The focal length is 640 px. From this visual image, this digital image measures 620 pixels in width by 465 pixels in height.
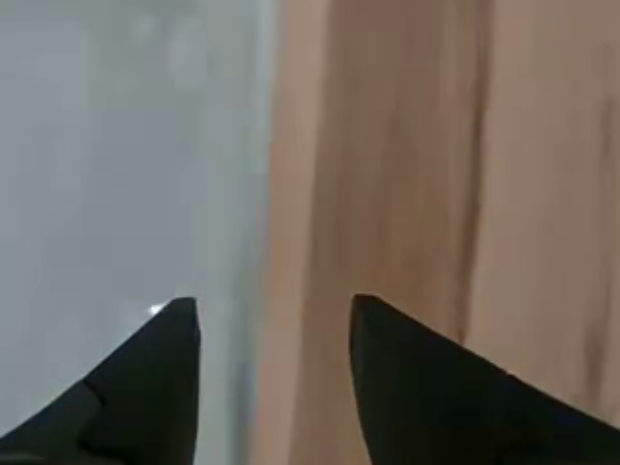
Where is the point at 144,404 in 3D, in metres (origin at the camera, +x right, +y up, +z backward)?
(-0.018, -0.018, -0.066)

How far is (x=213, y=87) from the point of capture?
16.3cm

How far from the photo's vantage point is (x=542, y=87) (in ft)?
0.570

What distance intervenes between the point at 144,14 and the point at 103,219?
54mm

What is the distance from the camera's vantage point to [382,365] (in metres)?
0.091

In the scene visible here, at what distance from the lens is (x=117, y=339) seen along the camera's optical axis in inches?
6.71

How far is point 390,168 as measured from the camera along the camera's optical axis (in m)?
0.172

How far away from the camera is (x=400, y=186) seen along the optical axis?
17.3 cm

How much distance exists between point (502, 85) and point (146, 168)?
0.095 meters

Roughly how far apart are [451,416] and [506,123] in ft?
0.386

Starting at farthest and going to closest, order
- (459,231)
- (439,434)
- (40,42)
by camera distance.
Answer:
(459,231)
(40,42)
(439,434)

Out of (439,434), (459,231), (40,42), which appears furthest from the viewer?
(459,231)

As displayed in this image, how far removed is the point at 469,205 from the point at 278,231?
0.051 metres

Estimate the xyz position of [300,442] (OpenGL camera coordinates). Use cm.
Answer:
(-0.3, -5.8, -18.1)

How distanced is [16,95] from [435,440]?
0.135 metres

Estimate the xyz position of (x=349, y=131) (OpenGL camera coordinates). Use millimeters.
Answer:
(10, 27, -169)

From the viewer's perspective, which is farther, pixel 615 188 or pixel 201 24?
pixel 615 188

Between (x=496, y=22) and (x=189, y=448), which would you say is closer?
(x=189, y=448)

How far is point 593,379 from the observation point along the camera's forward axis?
0.619ft

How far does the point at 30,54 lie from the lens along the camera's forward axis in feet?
0.511

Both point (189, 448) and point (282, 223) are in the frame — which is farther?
point (282, 223)

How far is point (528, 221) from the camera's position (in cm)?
17.9

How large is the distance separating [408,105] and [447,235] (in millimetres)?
36
